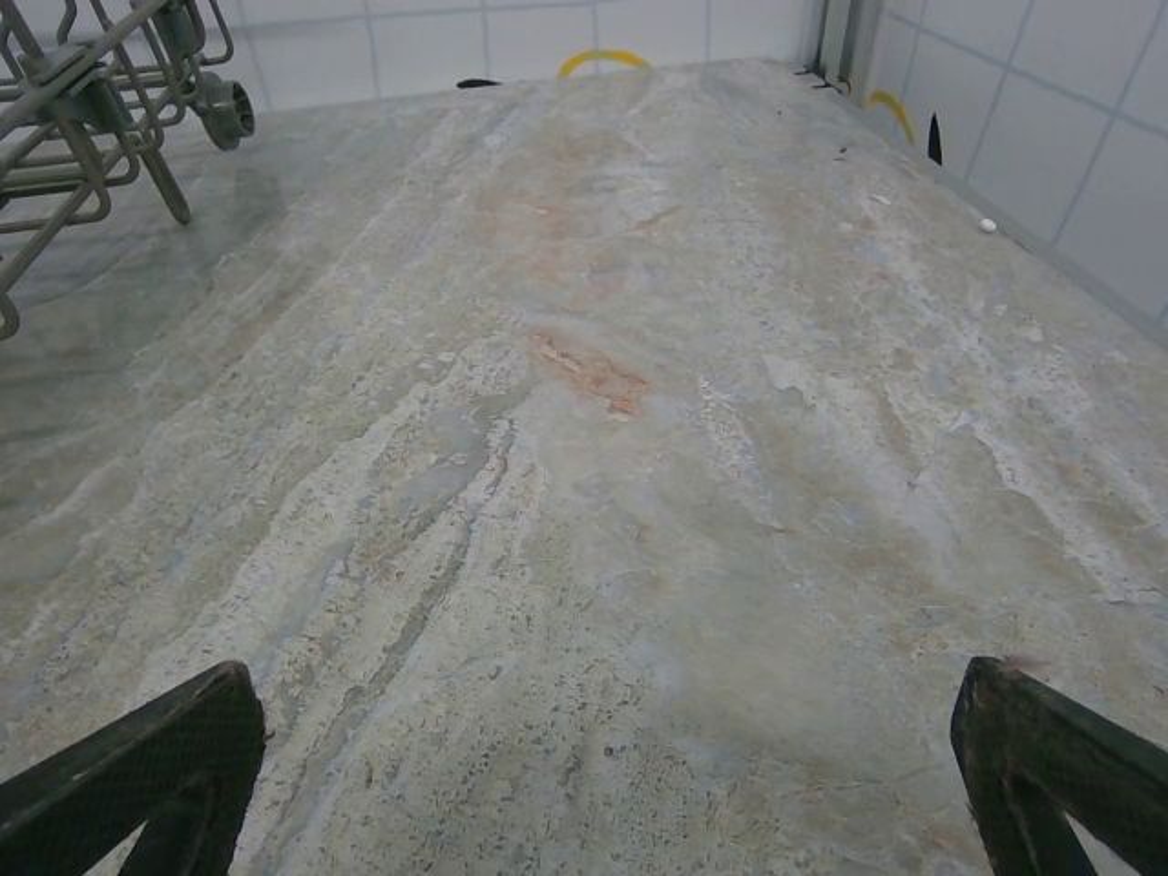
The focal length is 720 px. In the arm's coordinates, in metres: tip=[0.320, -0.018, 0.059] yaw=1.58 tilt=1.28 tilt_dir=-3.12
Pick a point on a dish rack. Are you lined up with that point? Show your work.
Dish rack: at (92, 101)
Going straight down, the gripper lands at: (618, 838)
Offset right in the picture ≈ -0.168 m
Offset up in the picture ≈ 0.199 m
Picture right, in the arm's axes = (cos(yaw), sin(yaw)) = (cos(1.58), sin(1.58)) = (-0.009, 1.000)
Picture up, in the arm's axes = (-sin(yaw), cos(yaw)) = (-1.000, -0.009)
Move = offset right · picture right + offset up · picture up = -0.168 · (-0.009, 1.000) + 0.199 · (-1.000, -0.009) = (-0.197, -0.170) m
Goal = tip + move = (0.320, -0.018) + (-0.197, -0.170) = (0.123, -0.188) m
Length of the move = √((-0.197)² + (-0.170)²) = 0.260 m
Lined up (within 0.02 m)? 0.260 ≥ 0.02, so no
